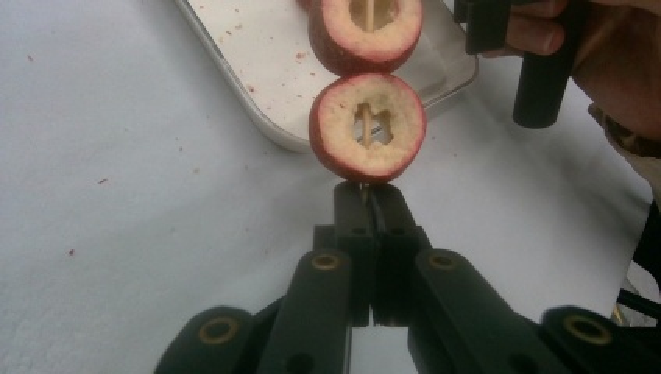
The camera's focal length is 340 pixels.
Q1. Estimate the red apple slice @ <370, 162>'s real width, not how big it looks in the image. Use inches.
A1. 1.2 inches.

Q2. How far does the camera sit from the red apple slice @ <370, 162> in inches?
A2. 3.6 inches.

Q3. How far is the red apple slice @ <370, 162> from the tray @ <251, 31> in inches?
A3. 3.8 inches.

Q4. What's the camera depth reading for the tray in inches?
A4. 5.9 inches.

